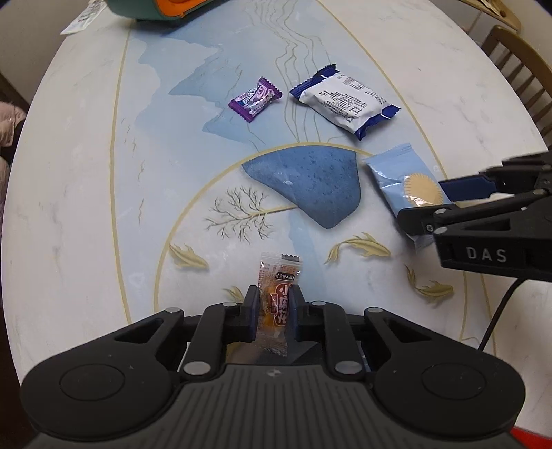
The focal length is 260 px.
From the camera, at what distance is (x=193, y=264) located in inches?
6.97

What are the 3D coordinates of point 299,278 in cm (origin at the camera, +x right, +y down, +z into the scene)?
(1.8, 3.3, 17.5)

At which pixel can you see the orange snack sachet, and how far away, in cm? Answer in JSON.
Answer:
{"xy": [278, 297], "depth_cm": 14.8}

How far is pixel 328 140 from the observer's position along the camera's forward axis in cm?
20.4

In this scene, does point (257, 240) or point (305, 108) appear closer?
point (257, 240)

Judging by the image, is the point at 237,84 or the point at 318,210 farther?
the point at 237,84

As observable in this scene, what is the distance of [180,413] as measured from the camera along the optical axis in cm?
4.3

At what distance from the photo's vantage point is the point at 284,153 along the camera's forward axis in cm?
20.0

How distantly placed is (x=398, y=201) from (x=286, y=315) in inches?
4.59

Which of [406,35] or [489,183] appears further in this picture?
[406,35]

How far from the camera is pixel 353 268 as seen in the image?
6.99 inches

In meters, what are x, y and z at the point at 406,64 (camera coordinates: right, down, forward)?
(0.164, -0.205, 0.239)

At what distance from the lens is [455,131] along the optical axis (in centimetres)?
21.3

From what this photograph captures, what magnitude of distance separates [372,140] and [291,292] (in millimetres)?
152

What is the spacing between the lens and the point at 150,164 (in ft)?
0.647

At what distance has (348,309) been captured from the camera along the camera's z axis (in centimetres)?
17.0

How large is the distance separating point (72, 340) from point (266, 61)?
327 millimetres

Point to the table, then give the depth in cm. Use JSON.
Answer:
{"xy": [86, 193], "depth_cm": 19.0}

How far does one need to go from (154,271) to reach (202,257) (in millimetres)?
39
